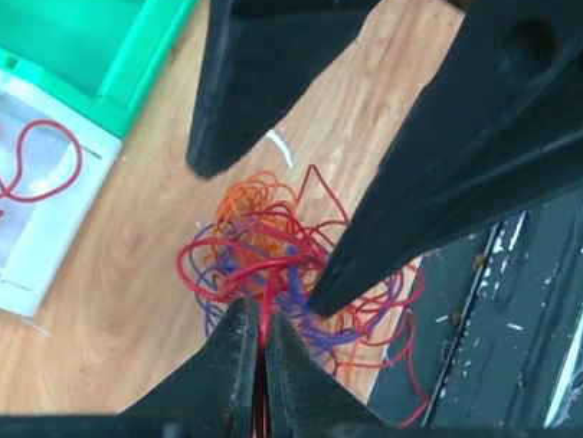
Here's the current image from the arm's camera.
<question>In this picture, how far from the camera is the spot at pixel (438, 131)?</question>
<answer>0.107 metres</answer>
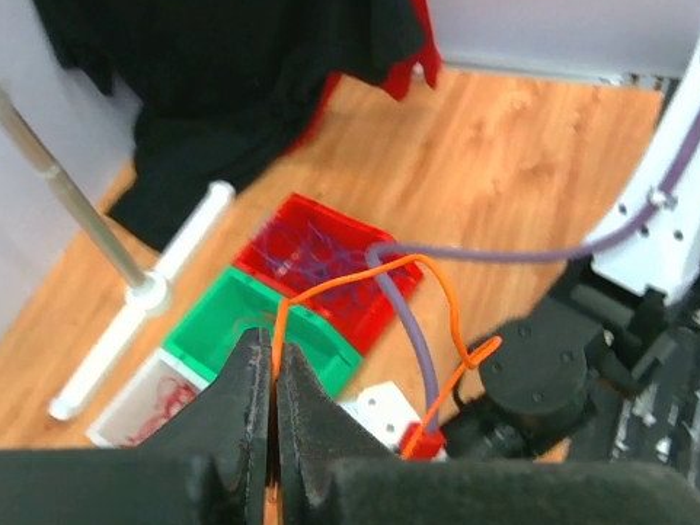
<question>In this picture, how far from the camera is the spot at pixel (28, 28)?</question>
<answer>0.740 metres</answer>
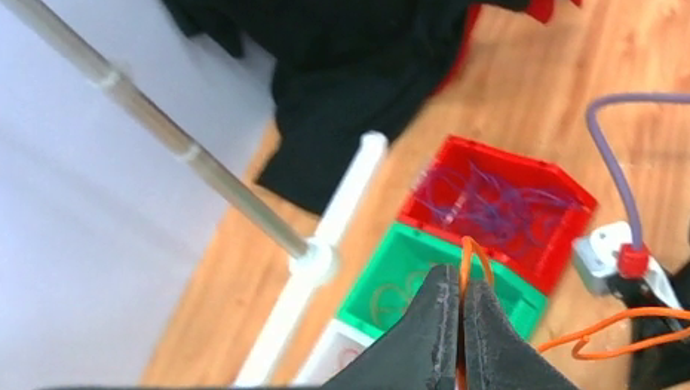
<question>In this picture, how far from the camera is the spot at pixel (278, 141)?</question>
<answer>0.962 metres</answer>
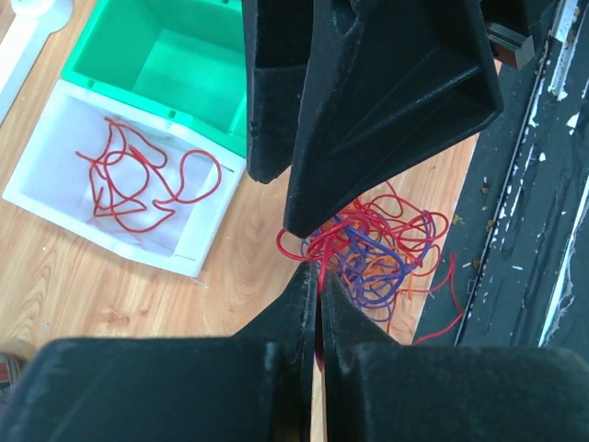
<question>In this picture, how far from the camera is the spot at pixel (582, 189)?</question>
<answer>0.335 metres</answer>
